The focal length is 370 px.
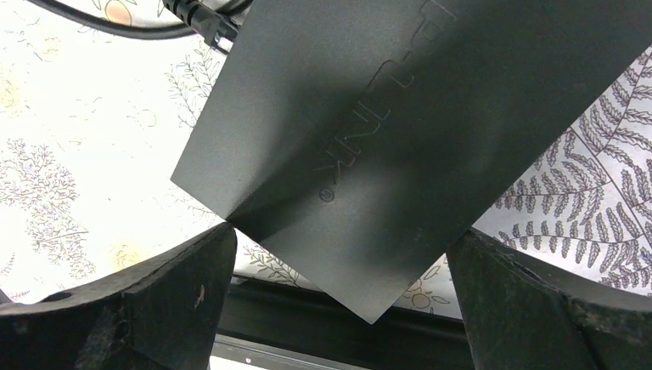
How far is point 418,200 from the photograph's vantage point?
0.12 metres

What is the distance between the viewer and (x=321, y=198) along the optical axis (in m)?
0.13

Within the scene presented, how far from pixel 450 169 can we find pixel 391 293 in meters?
0.05

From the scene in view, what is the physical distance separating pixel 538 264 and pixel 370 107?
6.6 centimetres

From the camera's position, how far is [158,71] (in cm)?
16.1

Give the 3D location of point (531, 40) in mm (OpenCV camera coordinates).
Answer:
(56, -39, 97)

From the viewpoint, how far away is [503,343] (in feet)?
0.31

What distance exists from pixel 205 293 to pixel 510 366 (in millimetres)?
90

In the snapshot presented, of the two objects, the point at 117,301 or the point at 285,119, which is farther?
the point at 285,119

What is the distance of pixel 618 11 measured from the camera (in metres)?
0.09

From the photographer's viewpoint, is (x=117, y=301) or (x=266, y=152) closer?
(x=117, y=301)

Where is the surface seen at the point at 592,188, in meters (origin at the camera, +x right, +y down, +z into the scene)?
(0.098, 0.001, 0.130)

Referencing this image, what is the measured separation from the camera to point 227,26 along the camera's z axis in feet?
0.40

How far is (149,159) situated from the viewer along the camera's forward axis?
0.585 ft

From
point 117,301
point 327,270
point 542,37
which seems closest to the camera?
point 117,301

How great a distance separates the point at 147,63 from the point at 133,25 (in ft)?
0.05

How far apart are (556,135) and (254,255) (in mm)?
138

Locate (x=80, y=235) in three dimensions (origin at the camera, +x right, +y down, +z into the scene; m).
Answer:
(-0.137, 0.028, 0.209)

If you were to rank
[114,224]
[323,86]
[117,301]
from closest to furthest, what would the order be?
[117,301], [323,86], [114,224]

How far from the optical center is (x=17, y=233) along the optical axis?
0.22m

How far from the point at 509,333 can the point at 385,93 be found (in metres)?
0.07

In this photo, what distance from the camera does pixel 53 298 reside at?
7.7 centimetres

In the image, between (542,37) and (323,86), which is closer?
(542,37)
